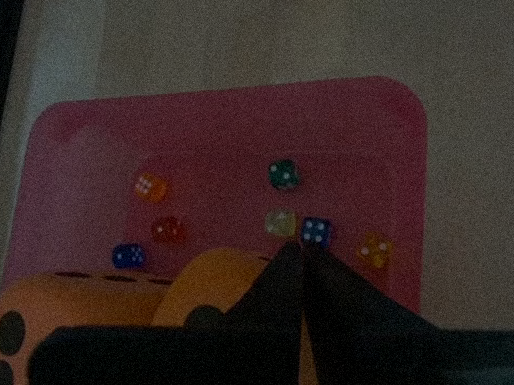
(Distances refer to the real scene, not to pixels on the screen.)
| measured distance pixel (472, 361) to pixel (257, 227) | 184 mm |
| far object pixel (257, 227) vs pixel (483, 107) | pixel (257, 227) |
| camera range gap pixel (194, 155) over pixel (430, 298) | 69 mm |
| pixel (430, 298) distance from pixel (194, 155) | 169 mm |
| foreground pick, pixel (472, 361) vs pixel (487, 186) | pixel (472, 361) |
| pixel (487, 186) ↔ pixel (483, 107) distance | 42 mm |
